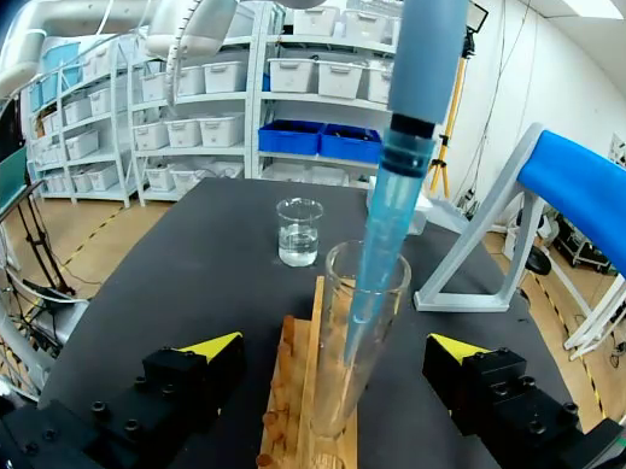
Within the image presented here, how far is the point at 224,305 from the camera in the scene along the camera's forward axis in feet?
0.984

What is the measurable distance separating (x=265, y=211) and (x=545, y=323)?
196.9 centimetres

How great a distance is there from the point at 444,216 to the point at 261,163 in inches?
62.93

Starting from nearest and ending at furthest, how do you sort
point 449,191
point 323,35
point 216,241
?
point 216,241 < point 323,35 < point 449,191

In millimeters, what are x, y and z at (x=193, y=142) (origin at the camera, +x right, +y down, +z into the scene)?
(-951, -724, 1764)

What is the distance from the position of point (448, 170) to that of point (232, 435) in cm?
255.3

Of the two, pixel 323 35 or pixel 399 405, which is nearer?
pixel 399 405

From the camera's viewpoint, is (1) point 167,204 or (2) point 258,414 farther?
(1) point 167,204

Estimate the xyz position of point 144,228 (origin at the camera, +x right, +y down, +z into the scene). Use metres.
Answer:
(-1.398, -0.068, 1.768)

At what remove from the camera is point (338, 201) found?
0.570 m

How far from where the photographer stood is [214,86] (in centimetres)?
153.1

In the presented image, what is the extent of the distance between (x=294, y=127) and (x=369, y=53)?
881 mm

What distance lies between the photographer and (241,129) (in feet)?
6.115

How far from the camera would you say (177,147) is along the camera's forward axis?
177.8 cm

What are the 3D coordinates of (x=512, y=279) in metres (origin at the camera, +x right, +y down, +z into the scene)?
(0.280, 0.060, 0.276)

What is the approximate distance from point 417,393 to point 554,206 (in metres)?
0.228

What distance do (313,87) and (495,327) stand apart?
1.728 meters

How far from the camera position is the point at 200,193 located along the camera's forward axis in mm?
570

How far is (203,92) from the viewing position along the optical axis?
1.658 meters

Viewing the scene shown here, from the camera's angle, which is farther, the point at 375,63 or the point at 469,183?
the point at 469,183

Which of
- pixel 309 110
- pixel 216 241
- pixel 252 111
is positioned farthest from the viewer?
pixel 309 110

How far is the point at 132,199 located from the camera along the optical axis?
2.181 metres

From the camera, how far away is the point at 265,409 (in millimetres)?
194
